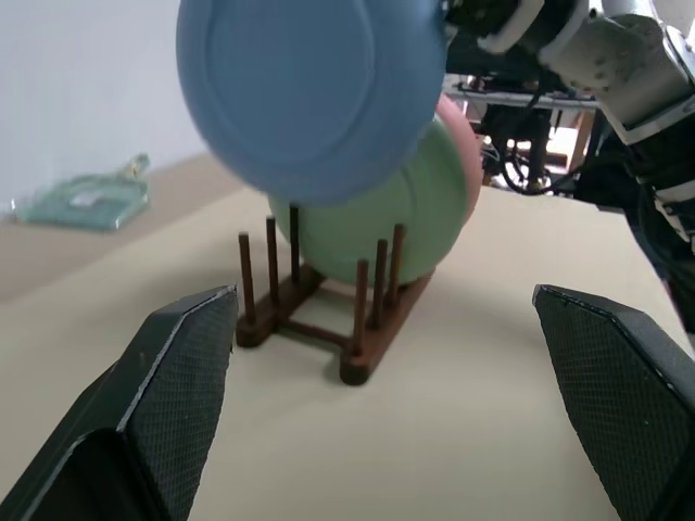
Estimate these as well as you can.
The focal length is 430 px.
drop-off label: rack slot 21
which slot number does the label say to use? the label says to use slot 21.
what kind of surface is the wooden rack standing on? a plain cream-coloured tabletop
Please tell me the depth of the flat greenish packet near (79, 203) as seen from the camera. 57.7 cm
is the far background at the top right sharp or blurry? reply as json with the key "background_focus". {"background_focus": "blurry"}
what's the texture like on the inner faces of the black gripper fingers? a fine, grid-like texture
